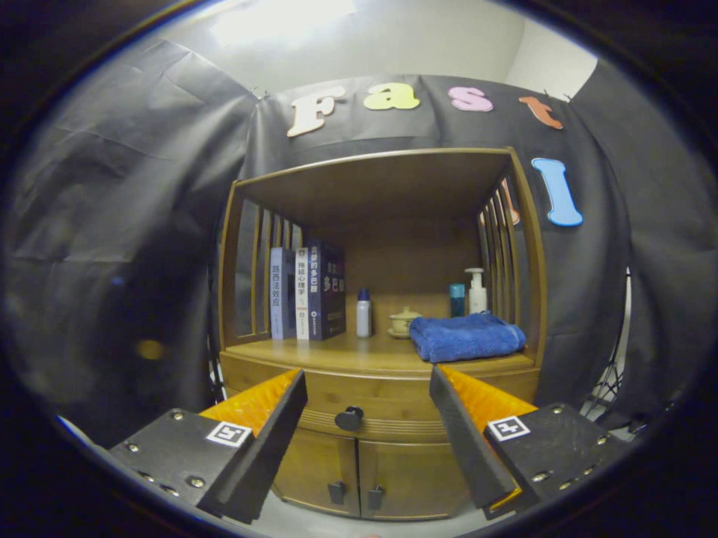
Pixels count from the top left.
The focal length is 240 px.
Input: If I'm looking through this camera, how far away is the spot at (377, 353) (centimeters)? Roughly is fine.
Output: Depth: 43 cm.
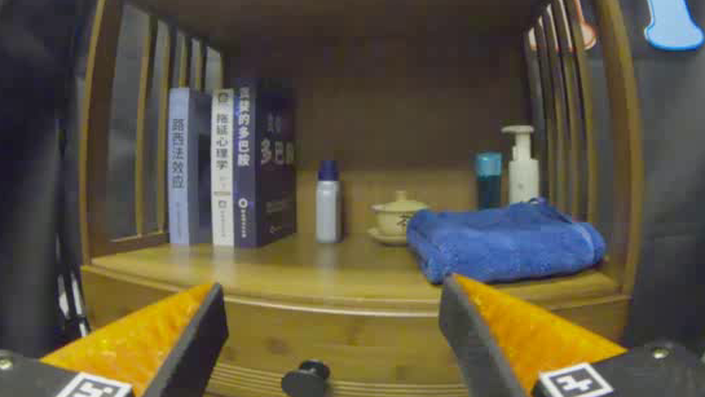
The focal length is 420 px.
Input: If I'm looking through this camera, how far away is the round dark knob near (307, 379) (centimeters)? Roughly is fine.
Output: Depth: 34 cm.
